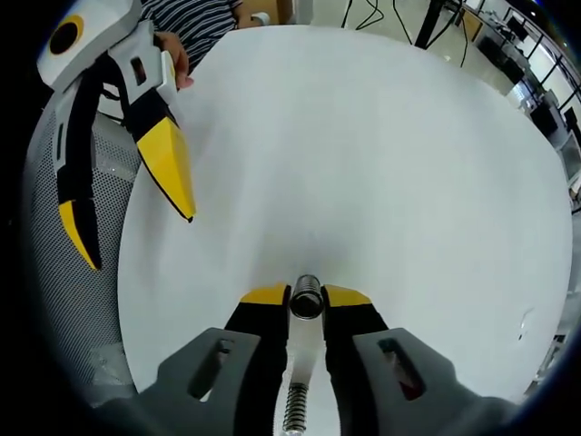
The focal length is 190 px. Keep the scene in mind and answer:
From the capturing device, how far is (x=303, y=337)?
119 mm

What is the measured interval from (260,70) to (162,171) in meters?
0.207

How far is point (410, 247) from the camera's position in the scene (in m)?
0.133

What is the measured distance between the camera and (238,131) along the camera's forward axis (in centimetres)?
17.0

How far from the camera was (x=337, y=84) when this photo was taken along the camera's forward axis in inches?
7.22

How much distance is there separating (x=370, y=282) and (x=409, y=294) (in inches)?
1.51

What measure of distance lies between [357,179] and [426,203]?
69mm

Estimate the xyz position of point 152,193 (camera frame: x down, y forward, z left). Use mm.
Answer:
(-16, 157, 149)

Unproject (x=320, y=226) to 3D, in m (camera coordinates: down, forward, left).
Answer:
(0.014, 0.141, -0.018)

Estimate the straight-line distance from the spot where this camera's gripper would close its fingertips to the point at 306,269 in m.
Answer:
0.020

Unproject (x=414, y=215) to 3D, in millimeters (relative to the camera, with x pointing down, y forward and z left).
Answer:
(6, 140, -99)

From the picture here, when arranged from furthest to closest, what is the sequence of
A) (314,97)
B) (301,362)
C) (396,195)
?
1. (314,97)
2. (396,195)
3. (301,362)

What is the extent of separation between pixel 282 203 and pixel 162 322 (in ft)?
0.530

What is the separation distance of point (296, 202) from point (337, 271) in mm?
60

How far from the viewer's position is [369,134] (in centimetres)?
16.3

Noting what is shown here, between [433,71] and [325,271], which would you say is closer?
[325,271]

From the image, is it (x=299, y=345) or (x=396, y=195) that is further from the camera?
(x=396, y=195)

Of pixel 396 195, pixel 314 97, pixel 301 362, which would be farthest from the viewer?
pixel 314 97

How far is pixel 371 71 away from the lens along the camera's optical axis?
191 mm

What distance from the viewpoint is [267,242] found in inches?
5.50

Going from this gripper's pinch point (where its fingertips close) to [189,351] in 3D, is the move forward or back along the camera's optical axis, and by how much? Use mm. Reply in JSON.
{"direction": "back", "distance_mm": 84}

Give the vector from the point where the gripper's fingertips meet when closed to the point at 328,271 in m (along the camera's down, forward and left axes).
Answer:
(-0.016, 0.007, -0.019)

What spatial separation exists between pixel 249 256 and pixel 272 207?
0.042 meters

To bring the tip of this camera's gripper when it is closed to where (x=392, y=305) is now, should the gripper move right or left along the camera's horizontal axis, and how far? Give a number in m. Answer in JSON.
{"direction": "right", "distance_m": 0.070}

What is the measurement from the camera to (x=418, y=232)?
0.136 metres

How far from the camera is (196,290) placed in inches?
5.15

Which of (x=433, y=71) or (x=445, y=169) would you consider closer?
(x=445, y=169)
